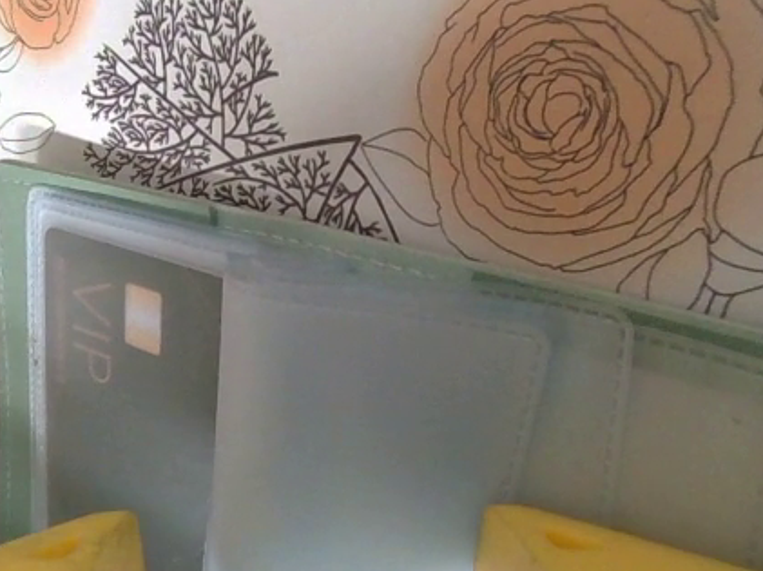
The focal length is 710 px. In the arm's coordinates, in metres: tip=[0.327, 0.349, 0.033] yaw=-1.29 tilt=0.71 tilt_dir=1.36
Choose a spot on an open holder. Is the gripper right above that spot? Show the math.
Open holder: at (444, 274)
Spot straight below the gripper: (317, 538)
Error right in the picture ≈ 0.012 m
Error up in the picture ≈ 0.035 m
Picture right, in the arm's axes = (cos(yaw), sin(yaw)) = (cos(-1.29), sin(-1.29)) = (0.277, -0.961)
Picture up, in the arm's axes = (-sin(yaw), cos(yaw)) = (0.961, 0.277)
Move = error right · picture right + error up · picture up = 0.012 · (0.277, -0.961) + 0.035 · (0.961, 0.277) = (0.037, -0.002) m
New position = tip + move = (0.327, 0.349) + (0.037, -0.002) = (0.364, 0.347) m
Length of the move = √(0.037² + (-0.002)²) = 0.037 m
Lined up (within 0.02 m)? 0.037 ≥ 0.02, so no
